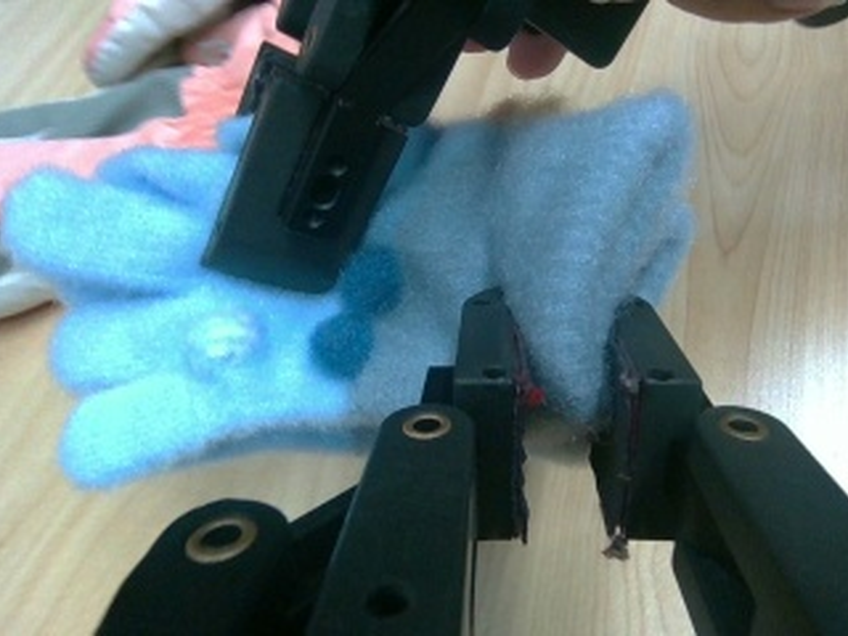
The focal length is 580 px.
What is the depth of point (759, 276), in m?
0.201
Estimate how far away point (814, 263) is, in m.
0.200
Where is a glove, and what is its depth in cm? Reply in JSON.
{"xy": [215, 364], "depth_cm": 9.8}
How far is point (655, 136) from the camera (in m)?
0.096
